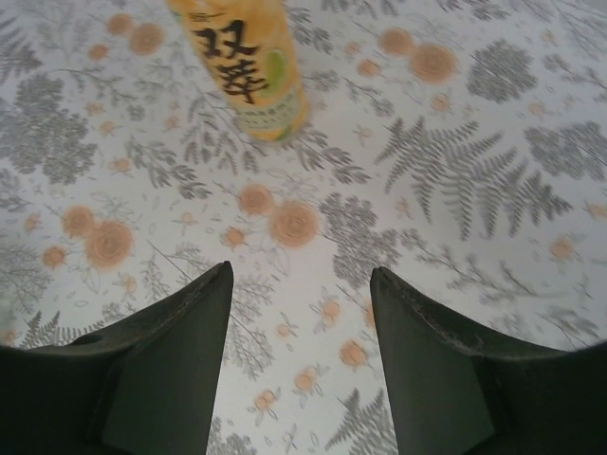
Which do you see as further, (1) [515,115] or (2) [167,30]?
(2) [167,30]

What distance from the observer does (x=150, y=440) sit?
7.3cm

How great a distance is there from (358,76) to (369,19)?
2.51 inches

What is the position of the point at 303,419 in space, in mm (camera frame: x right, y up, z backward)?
(-1, -148, -285)

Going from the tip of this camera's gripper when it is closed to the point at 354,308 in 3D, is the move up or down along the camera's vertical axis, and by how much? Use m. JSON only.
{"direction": "down", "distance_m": 0.047}

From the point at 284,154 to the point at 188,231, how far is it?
0.362ft

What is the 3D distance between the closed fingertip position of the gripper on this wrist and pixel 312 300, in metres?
0.161

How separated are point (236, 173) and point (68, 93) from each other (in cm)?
21.4

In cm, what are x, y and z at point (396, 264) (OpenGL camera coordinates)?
(7.4, -3.1, -30.2)

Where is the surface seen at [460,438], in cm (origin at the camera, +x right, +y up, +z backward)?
(2.9, -4.0, -7.0)

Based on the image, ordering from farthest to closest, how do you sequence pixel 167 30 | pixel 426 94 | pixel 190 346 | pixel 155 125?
pixel 167 30 → pixel 155 125 → pixel 426 94 → pixel 190 346

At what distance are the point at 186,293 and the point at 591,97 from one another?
14.42 inches

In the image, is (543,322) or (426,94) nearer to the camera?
(543,322)

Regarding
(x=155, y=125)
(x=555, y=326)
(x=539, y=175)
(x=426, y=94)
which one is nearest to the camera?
(x=555, y=326)

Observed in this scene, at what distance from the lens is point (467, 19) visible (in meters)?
0.345

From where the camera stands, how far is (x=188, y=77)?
37.3 centimetres

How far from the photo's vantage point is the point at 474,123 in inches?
12.62

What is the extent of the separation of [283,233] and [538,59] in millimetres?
273

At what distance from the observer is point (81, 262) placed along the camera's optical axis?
0.342m

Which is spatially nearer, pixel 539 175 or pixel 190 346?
pixel 190 346

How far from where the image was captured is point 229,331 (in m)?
0.308

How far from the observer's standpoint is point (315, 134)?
0.339 meters

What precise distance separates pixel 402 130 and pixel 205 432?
0.941ft

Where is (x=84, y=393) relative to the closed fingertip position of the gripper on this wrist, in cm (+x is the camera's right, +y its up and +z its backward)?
(-2.9, -0.4, 9.8)

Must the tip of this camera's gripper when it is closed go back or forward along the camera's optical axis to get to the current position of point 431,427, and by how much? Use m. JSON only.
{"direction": "back", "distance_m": 0.068}

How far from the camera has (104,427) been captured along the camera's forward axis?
0.058 m

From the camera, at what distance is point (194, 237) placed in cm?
33.2
